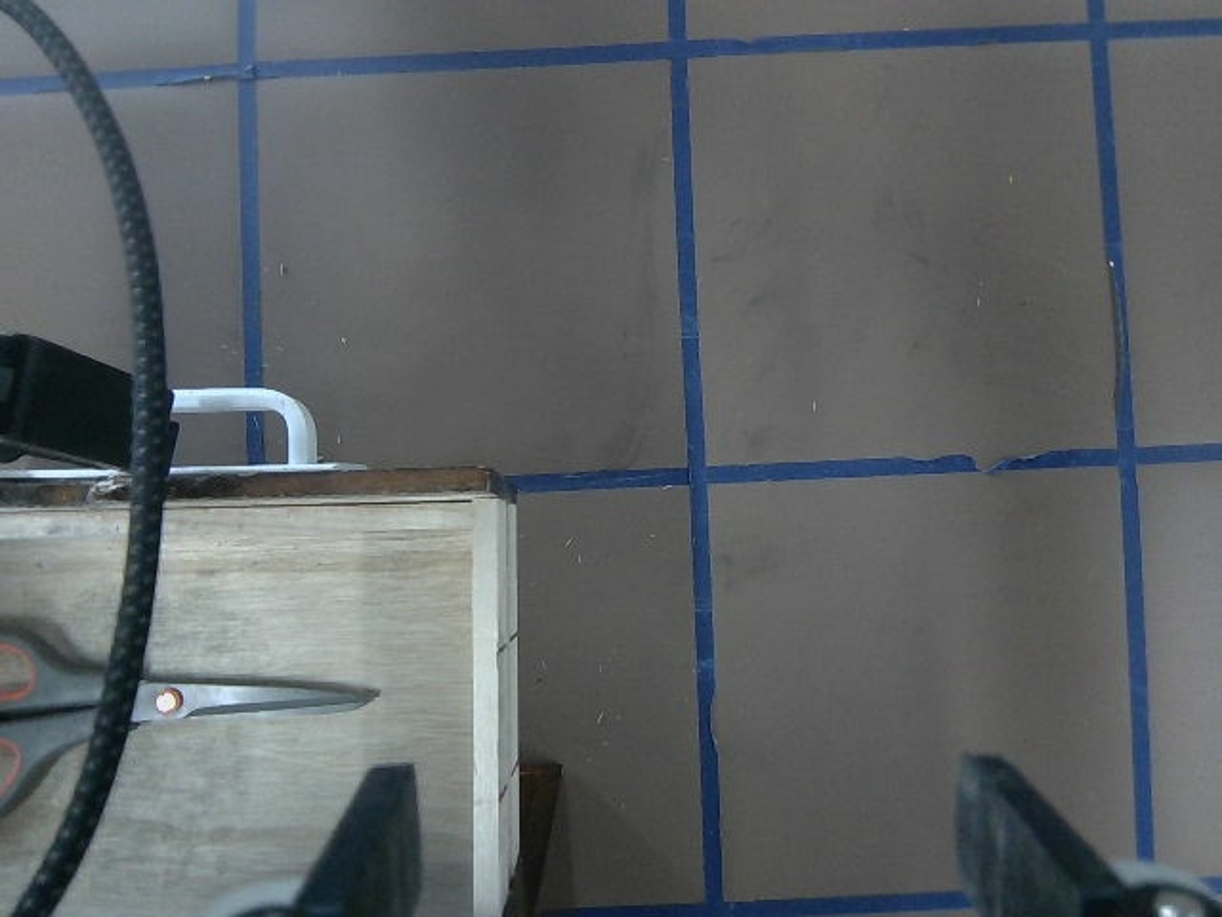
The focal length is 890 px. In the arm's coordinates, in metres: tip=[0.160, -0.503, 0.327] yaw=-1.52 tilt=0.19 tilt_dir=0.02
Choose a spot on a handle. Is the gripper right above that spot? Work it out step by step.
Handle: pixel (35, 740)
Going straight down, the gripper lands at: (641, 620)
Offset right in the image ≈ -0.248 m
Offset up in the image ≈ -0.031 m
Image right, in the arm's axes = (cos(yaw), sin(yaw)) = (cos(-1.52), sin(-1.52)) = (0.051, -0.999)
Image up, in the arm's axes = (-sin(yaw), cos(yaw)) = (0.999, 0.051)
Move = offset right × image right + offset up × image up = -0.248 × (0.051, -0.999) + (-0.031) × (0.999, 0.051) = (-0.044, 0.246) m
Target = tip + move = (0.160, -0.503) + (-0.044, 0.246) = (0.116, -0.257) m
Distance to move = √((-0.044)² + 0.246²) = 0.250 m
Lined up (within 0.02 m)? 0.250 ≥ 0.02, so no
